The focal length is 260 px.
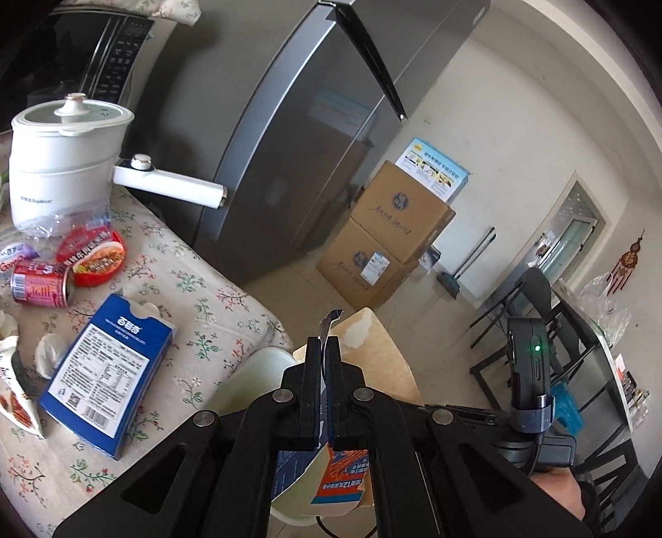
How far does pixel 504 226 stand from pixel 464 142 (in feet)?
3.193

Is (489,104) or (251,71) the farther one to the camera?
(489,104)

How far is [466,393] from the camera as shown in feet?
3.744

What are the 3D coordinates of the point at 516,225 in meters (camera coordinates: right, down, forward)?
(2.042, -0.569, 2.077)

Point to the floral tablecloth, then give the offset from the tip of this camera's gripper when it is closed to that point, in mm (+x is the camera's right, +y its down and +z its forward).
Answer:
[207, 298], offset (-166, -7, 207)

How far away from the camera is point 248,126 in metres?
0.405

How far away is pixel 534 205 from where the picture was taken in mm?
1905

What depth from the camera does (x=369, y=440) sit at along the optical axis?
0.063 meters

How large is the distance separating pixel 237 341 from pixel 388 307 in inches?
46.64

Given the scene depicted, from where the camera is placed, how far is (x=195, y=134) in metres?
0.461

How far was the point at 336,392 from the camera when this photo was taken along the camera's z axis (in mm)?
81

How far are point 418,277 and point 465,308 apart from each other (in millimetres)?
700

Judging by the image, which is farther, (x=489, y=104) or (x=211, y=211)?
(x=489, y=104)

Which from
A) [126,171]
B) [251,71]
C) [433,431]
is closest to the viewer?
[433,431]

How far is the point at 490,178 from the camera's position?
81.42 inches

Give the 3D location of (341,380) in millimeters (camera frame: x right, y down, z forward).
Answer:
(6, 37, 88)

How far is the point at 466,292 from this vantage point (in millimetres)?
2544

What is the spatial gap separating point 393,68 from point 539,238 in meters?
2.601
